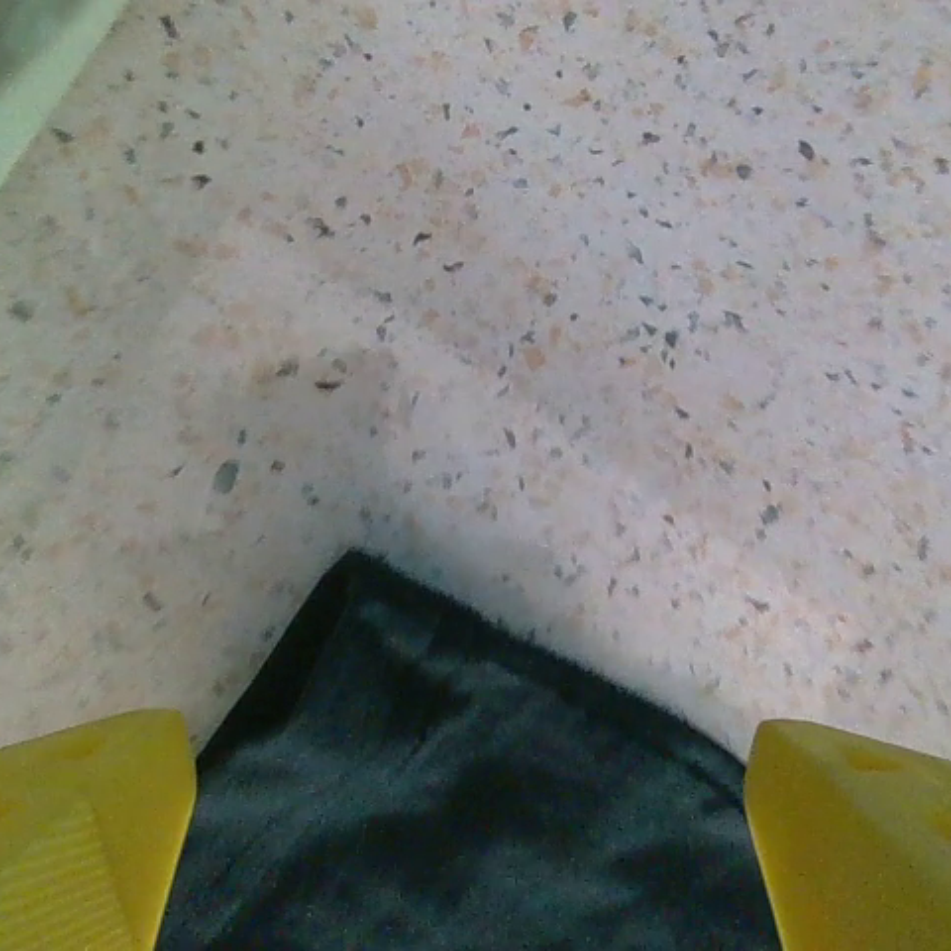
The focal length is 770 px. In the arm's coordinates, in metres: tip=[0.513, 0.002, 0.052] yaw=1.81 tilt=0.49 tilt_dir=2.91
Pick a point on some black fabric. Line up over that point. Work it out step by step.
Black fabric: pixel (421, 781)
Spot straight below the gripper: (420, 677)
Offset right in the picture ≈ 0.001 m
Offset up in the picture ≈ -0.018 m
Picture right, in the arm's axes = (cos(yaw), sin(yaw)) = (cos(1.81), sin(1.81)) = (-0.237, 0.972)
Picture up, in the arm's axes = (-sin(yaw), cos(yaw)) = (-0.972, -0.237)
Move = offset right · picture right + offset up · picture up = 0.001 · (-0.237, 0.972) + (-0.018) · (-0.972, -0.237) = (0.017, 0.005) m
New position = tip + move = (0.513, 0.002) + (0.017, 0.005) = (0.530, 0.007) m
Distance to move = √(0.017² + 0.005²) = 0.018 m
Lined up already (within 0.02 m)? 0.018 < 0.02, so yes
